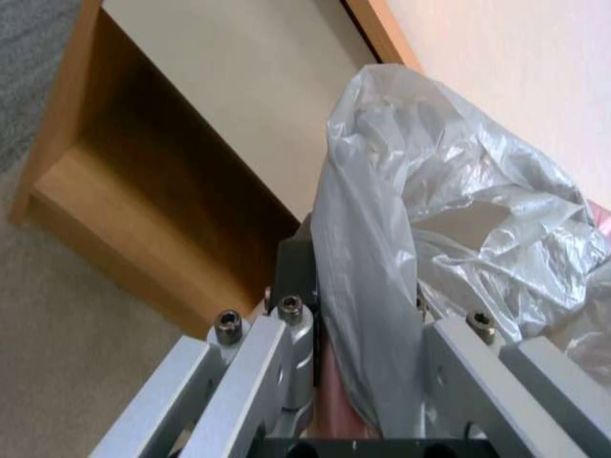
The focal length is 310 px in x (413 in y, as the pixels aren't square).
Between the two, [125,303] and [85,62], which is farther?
[125,303]

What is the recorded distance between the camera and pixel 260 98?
11.28 inches

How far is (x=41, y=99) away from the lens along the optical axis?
1.552ft

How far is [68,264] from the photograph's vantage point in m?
0.412

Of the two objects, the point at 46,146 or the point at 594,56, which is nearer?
the point at 46,146

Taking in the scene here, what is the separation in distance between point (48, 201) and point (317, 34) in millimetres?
351

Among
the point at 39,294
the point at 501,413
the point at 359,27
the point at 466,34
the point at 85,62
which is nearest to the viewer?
the point at 501,413

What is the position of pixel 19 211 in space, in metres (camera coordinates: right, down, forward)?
(-0.352, -0.016, 0.376)

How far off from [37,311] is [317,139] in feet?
1.212

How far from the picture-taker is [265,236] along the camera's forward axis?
64.0 centimetres

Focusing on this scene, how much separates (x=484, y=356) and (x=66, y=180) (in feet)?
1.544

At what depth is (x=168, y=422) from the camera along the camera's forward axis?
0.217 ft

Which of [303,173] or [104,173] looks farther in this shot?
[104,173]

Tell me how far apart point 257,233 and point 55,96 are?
0.373m

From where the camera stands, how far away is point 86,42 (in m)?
0.274

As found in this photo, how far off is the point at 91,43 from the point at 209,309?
0.295m

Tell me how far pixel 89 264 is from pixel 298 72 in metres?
0.365

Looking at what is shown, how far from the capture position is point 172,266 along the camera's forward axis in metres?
0.453

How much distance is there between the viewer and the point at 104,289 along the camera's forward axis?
1.424 feet

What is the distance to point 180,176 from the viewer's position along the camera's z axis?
530 millimetres

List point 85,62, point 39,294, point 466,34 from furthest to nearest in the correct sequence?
point 466,34 > point 39,294 > point 85,62

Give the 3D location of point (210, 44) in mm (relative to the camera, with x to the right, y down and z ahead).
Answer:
(-82, -119, 266)

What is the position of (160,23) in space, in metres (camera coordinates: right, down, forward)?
(-0.123, -0.130, 0.260)
